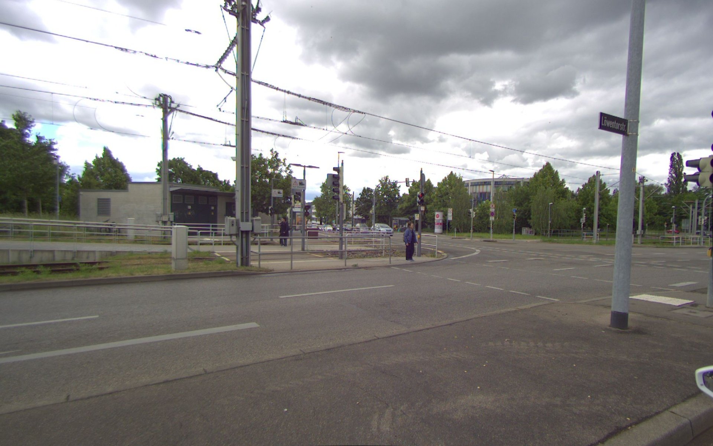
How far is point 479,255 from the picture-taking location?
17762 mm

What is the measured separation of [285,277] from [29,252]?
10.2 metres

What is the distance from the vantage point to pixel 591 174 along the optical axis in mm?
67756

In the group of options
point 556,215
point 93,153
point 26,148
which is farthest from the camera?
point 556,215

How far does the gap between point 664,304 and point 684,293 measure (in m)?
1.58

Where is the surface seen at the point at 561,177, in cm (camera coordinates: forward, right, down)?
(6557, 3621, -825)

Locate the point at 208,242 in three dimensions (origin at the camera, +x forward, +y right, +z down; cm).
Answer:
(1955, -805, 86)

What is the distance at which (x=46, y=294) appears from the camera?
22.9ft

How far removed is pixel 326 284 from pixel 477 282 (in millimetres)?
3890

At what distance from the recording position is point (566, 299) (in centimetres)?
683

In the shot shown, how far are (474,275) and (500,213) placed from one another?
162 feet

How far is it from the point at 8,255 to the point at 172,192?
15.1m

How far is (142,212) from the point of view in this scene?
27215mm

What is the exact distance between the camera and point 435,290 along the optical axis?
8196 millimetres

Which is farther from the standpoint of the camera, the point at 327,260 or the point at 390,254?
the point at 390,254

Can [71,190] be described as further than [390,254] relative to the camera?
Yes

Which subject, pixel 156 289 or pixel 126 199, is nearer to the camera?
pixel 156 289

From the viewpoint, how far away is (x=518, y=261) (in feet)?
48.5

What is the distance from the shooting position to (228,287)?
7.98 m

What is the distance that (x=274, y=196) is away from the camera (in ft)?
102

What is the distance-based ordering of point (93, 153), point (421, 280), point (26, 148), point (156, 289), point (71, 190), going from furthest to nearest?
point (93, 153) → point (71, 190) → point (26, 148) → point (421, 280) → point (156, 289)

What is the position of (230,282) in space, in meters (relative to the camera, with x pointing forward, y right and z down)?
(8.60, -3.03, 1.28)

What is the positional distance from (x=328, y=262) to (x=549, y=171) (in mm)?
65026
